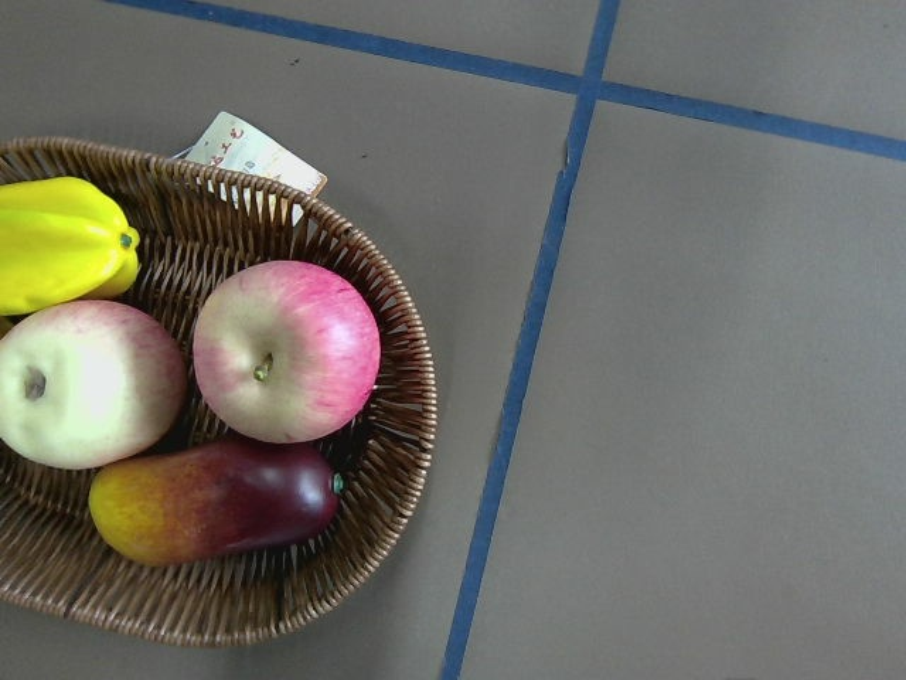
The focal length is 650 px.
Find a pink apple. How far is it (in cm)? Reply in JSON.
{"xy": [288, 340], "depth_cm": 27.2}
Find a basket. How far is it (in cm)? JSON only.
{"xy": [208, 223], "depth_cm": 33.9}
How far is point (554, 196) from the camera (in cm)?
34.5
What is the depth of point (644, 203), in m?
0.341
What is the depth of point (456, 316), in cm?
34.9
